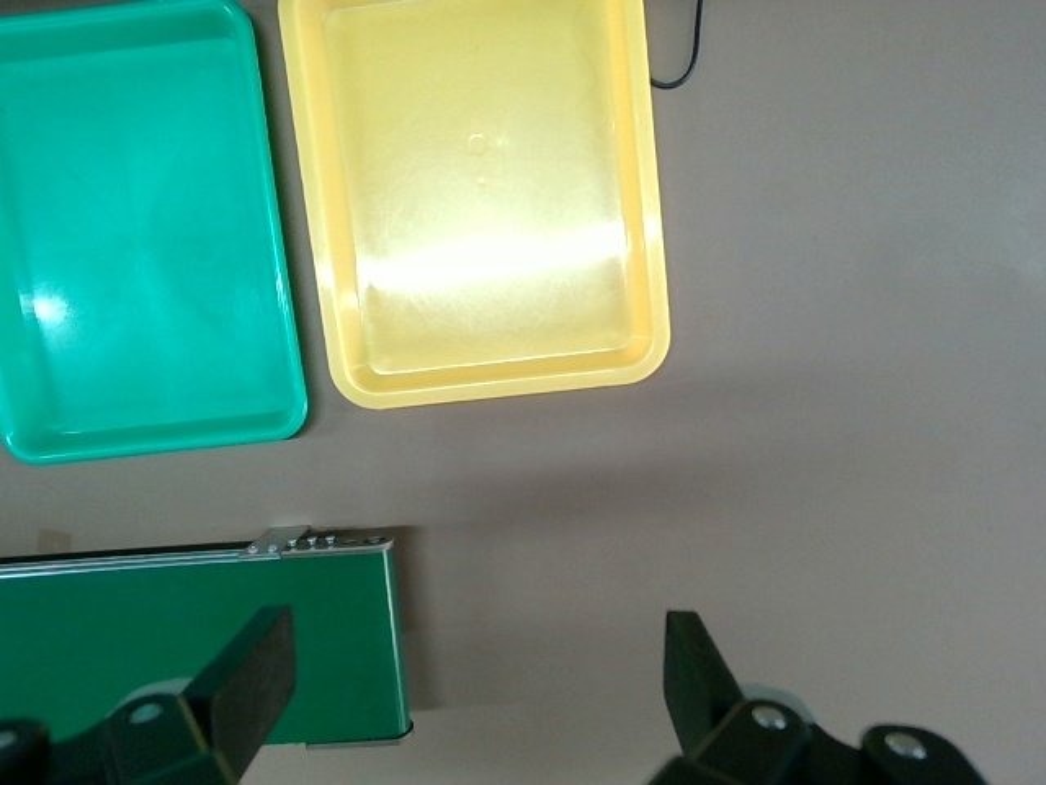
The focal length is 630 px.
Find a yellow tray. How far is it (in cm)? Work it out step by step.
Position in the image: (478, 131)
Opposite edges: (308, 206), (655, 175)
Size in pixels = √((655 − 308)² + (206 − 175)²) = 348 px
Real size ≈ 26.2 cm
Depth = focal length × real size ÷ size in pixels = 630 × 26.2 ÷ 348 = 47.4 cm
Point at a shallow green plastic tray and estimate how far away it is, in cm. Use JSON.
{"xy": [147, 318], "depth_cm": 51.6}
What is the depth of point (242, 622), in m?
0.474
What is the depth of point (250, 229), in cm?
50.5
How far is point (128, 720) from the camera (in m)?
0.102
